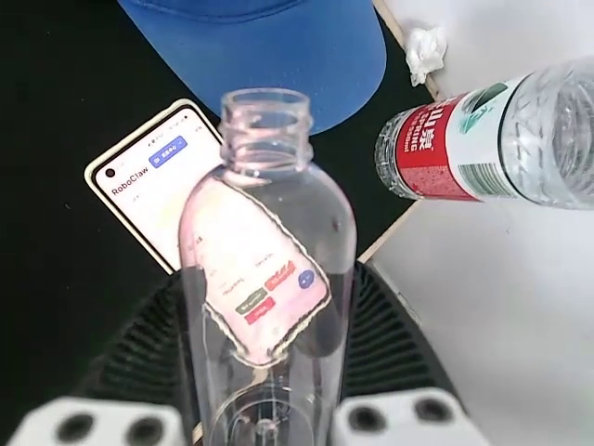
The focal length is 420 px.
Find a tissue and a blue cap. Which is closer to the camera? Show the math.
Tissue: at (425, 44), depth: about 28.7 cm
Blue cap: at (320, 48), depth: about 25.4 cm
Depths: 25.4 < 28.7
Closer to the camera: blue cap
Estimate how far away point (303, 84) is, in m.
0.254
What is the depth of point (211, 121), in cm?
25.5
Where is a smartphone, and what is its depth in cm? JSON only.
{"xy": [145, 177], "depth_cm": 24.5}
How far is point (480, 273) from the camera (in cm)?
37.5
